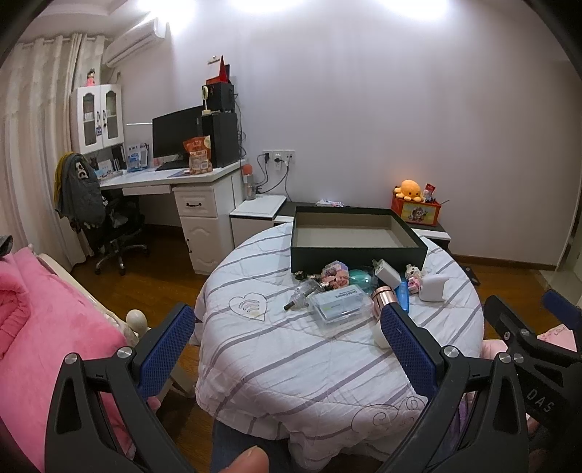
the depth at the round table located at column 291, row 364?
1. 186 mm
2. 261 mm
2.
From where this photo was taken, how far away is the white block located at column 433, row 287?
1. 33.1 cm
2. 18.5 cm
1.
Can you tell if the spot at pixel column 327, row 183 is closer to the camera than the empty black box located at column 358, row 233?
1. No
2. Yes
1.
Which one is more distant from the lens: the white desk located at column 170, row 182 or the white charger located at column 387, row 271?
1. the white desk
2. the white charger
1.
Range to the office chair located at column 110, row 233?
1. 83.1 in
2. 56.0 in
2.
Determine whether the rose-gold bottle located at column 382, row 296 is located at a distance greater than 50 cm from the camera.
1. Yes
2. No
2.
